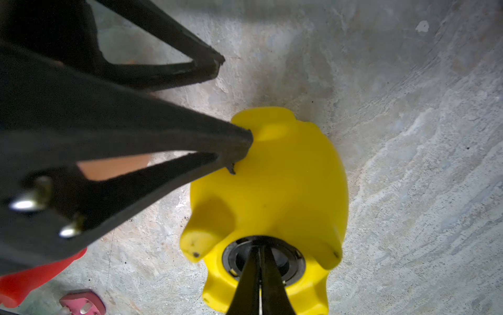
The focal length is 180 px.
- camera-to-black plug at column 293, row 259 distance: 9.1 centimeters.
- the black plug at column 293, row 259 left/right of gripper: Right.
